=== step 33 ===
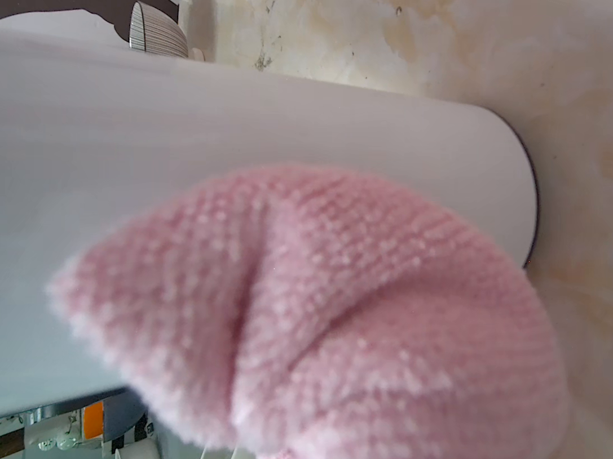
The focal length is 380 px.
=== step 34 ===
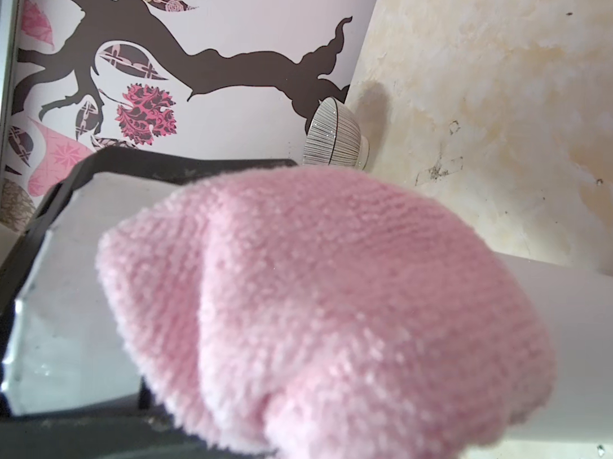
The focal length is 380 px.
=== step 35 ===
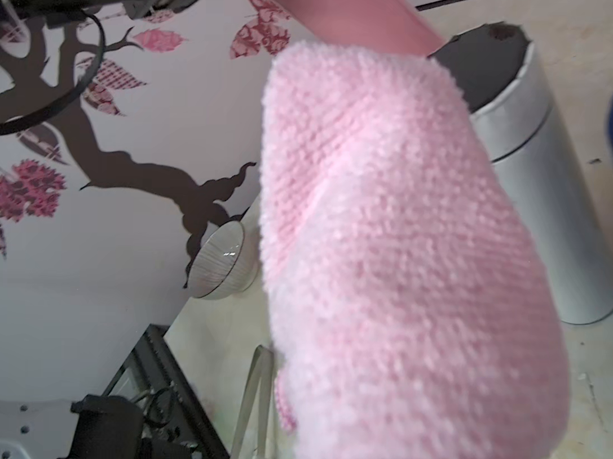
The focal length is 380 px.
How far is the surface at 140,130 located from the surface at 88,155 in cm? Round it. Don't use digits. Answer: eight centimetres
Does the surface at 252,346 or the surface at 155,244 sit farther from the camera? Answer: the surface at 155,244
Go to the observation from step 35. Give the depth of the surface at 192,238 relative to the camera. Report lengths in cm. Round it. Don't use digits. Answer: seventy-seven centimetres
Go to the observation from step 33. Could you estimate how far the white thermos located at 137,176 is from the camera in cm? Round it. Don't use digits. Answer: seven centimetres
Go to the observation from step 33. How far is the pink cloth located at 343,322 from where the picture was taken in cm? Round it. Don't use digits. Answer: five centimetres
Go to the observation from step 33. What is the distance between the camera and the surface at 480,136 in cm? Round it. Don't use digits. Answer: ten centimetres
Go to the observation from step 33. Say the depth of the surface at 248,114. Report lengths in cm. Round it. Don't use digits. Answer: seven centimetres
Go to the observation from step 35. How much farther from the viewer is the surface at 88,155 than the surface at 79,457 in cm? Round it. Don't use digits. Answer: twenty-seven centimetres
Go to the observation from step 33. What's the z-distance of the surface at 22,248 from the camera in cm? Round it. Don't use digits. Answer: six centimetres
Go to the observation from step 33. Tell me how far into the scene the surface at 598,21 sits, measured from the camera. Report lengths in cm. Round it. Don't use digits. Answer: nine centimetres
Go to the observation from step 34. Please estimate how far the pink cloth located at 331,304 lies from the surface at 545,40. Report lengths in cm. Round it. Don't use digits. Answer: twenty-seven centimetres
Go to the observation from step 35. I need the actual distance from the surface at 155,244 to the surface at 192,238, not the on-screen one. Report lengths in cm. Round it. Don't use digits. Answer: six centimetres
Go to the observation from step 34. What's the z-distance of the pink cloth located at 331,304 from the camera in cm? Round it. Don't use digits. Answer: five centimetres
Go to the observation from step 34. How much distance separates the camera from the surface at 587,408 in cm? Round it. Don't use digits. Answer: thirteen centimetres
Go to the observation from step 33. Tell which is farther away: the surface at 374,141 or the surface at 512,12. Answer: the surface at 512,12
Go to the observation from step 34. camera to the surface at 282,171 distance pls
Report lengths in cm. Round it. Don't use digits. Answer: seven centimetres
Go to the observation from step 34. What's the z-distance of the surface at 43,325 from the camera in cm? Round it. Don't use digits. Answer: nine centimetres
